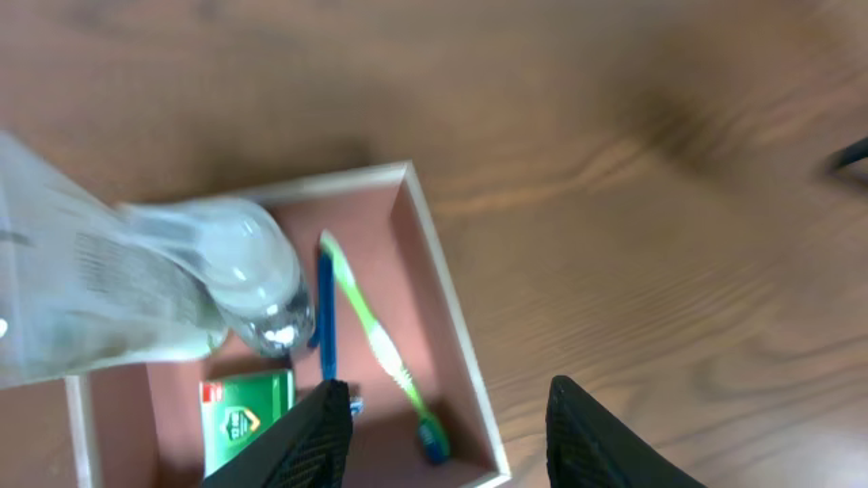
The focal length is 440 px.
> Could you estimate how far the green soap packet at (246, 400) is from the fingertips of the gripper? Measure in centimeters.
22.0 centimeters.
